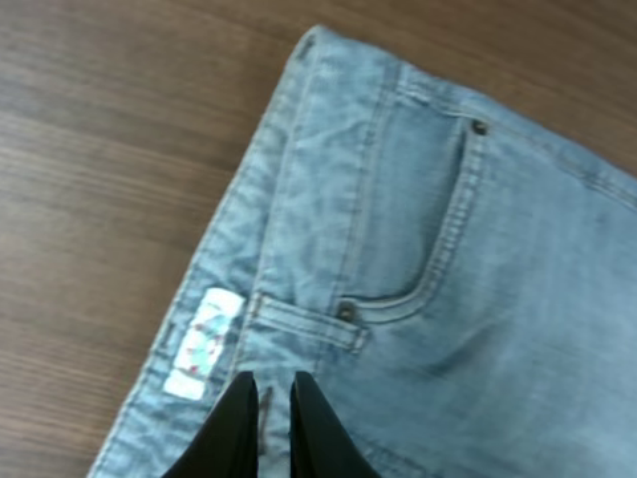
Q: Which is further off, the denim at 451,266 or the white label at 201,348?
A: The denim.
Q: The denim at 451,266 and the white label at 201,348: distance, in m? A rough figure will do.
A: 0.13 m.
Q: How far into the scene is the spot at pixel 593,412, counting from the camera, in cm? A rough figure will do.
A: 26 cm.
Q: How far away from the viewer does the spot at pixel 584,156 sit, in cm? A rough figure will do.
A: 26 cm.
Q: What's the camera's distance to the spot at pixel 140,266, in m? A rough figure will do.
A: 0.19 m.
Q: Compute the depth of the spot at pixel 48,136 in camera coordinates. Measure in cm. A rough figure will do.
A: 18 cm.
